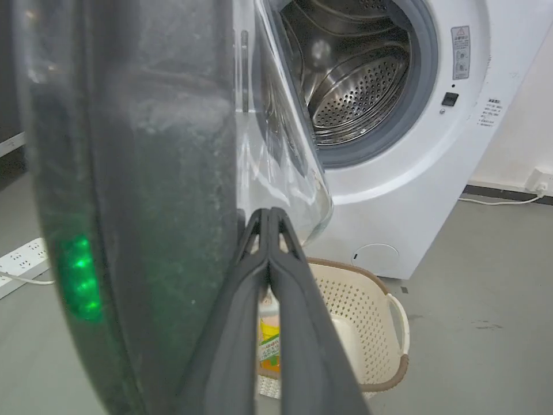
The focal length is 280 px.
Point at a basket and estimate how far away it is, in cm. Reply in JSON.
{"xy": [356, 297], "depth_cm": 60.2}
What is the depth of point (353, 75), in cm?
79.6
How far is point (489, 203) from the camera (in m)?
1.109
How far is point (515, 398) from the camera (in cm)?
53.5
